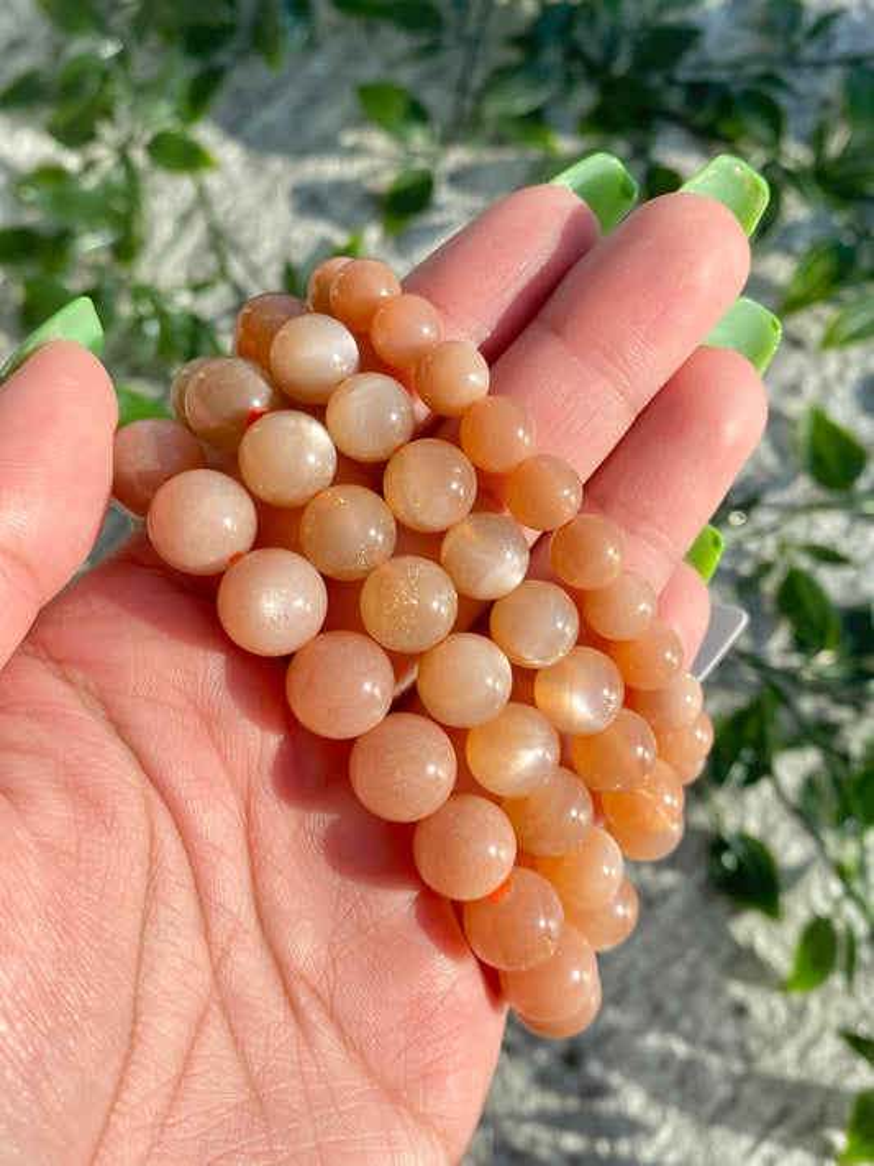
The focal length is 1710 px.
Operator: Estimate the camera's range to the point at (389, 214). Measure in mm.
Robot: 216 millimeters
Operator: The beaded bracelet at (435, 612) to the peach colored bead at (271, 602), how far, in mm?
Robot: 15 millimeters
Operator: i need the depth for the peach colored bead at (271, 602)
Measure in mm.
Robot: 149 millimeters
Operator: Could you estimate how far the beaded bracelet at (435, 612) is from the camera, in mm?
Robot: 153 millimeters
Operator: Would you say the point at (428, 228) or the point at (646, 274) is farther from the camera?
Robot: The point at (428, 228)
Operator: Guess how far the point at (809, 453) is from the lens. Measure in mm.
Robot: 208 millimeters
